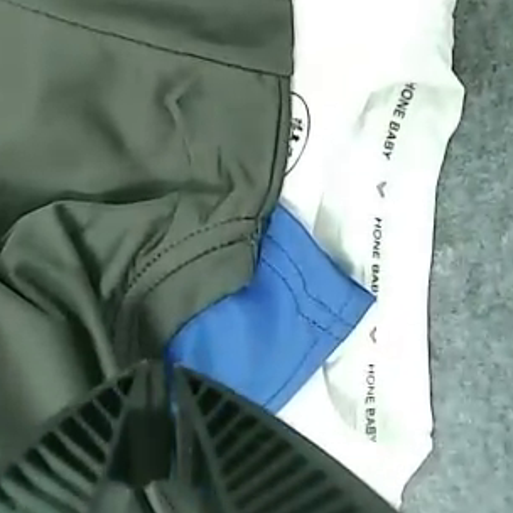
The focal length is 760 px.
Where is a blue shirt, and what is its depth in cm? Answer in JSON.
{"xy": [264, 331], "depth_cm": 25.1}
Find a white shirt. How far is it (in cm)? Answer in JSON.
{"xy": [377, 103], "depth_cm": 25.0}
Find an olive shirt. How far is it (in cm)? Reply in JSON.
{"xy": [12, 154], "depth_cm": 25.4}
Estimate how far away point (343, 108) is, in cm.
25.1
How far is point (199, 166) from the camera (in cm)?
25.4
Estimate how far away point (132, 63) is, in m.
0.248
